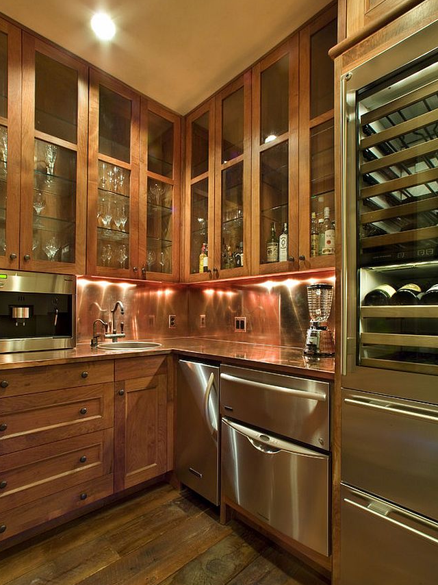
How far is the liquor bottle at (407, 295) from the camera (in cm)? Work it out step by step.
Edge pixels: (393, 294), (421, 294)
Physical size: about 9.5 cm
Size in pixels = 421 - 393 = 28 px
Focal length: about 320 px
Distance from the camera = focal length * physical size / size in pixels = 320 * 9.5 / 28 = 108.6 cm
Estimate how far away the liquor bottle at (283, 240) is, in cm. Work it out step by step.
Edge pixels: (284, 223), (284, 262)
Physical size: about 23.0 cm
Size in pixels = 262 - 223 = 39 px
Distance from the camera = focal length * physical size / size in pixels = 320 * 23.0 / 39 = 188.7 cm
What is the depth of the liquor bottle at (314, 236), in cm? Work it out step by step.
Edge pixels: (314, 211), (314, 257)
Physical size: about 25.4 cm
Size in pixels = 257 - 211 = 46 px
Distance from the camera = focal length * physical size / size in pixels = 320 * 25.4 / 46 = 176.7 cm
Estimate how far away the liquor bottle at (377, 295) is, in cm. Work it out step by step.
Edge pixels: (364, 296), (395, 293)
Physical size: about 11.1 cm
Size in pixels = sqrt((395 - 364)^2 + (296 - 293)^2) = 31 px
Distance from the camera = focal length * physical size / size in pixels = 320 * 11.1 / 31 = 114.6 cm
